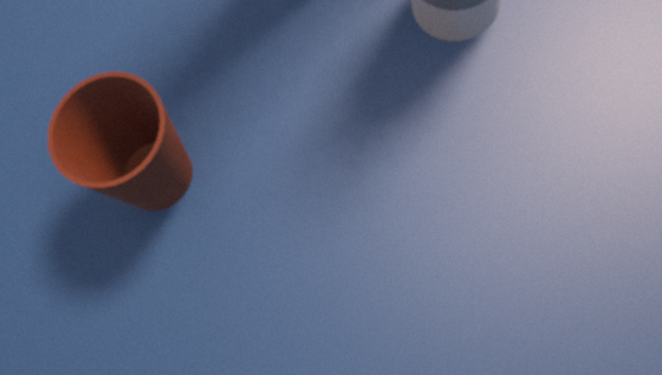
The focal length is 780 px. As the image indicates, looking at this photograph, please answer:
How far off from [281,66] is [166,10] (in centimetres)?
10.5

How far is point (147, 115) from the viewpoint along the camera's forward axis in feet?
1.645

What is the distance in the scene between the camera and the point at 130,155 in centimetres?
53.5

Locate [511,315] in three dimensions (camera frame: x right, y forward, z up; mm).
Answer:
(107, 472, -76)

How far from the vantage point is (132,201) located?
19.22 inches

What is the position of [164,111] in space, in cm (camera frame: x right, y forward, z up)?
(-9.8, 45.2, 4.5)

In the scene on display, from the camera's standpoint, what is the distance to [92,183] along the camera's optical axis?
0.442m

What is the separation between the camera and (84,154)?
487 millimetres

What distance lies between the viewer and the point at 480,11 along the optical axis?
1.646ft

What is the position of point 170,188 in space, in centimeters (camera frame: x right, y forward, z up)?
(-10.3, 49.7, -0.1)

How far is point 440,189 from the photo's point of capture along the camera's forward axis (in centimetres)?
50.1

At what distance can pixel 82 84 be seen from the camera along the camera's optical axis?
0.463 metres

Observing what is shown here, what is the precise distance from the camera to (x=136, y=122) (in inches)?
20.11
